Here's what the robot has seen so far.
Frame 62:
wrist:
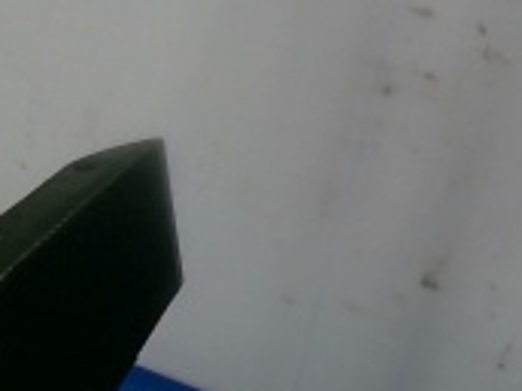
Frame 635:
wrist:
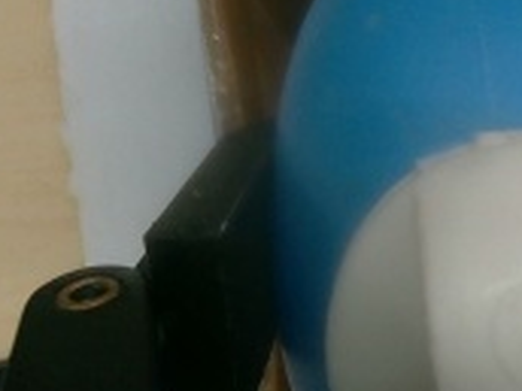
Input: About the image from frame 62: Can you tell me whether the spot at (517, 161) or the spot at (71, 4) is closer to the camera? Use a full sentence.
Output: Comparing the spot at (517, 161) with the spot at (71, 4), the nearer to the camera is the spot at (517, 161).
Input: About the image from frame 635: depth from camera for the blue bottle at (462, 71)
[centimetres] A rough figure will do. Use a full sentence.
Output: Measured from the camera, the blue bottle at (462, 71) is 7 centimetres away.
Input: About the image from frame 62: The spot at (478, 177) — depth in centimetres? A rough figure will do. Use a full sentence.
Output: The range from the camera to the spot at (478, 177) is 24 centimetres.
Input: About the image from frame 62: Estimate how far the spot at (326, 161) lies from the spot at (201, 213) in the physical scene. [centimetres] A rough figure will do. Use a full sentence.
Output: Between the spot at (201, 213) and the spot at (326, 161), the distance is 6 centimetres.
